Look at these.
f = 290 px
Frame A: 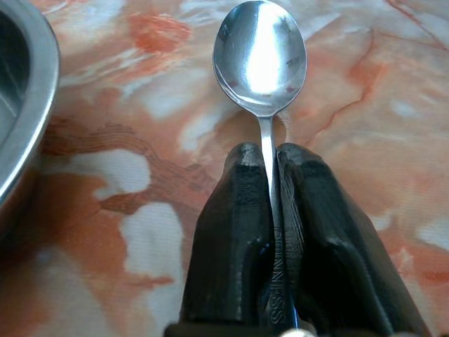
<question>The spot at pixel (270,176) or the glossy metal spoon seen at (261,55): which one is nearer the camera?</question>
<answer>The spot at pixel (270,176)</answer>
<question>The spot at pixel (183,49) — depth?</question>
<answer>16.7 cm</answer>
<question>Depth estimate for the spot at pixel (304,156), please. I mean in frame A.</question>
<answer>8.4 cm</answer>
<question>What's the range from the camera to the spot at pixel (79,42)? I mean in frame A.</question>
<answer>16.8 cm</answer>
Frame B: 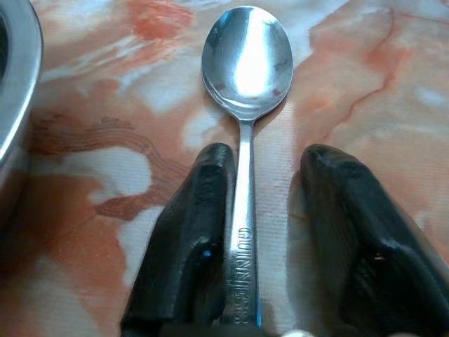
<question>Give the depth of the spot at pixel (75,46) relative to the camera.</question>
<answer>14.6 cm</answer>
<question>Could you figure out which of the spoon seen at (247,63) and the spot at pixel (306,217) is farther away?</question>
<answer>The spoon seen at (247,63)</answer>
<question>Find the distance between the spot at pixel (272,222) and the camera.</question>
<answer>9.3 cm</answer>
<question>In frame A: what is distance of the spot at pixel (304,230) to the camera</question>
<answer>6.3 cm</answer>
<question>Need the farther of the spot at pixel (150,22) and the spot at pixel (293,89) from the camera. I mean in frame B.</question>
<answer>The spot at pixel (150,22)</answer>
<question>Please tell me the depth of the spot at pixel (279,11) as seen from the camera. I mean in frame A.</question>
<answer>12.3 cm</answer>
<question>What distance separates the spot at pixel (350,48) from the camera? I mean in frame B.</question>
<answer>14.8 cm</answer>
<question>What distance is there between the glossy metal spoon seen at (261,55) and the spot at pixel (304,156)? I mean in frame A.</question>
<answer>6.3 cm</answer>
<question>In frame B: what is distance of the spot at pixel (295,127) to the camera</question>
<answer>11.5 cm</answer>
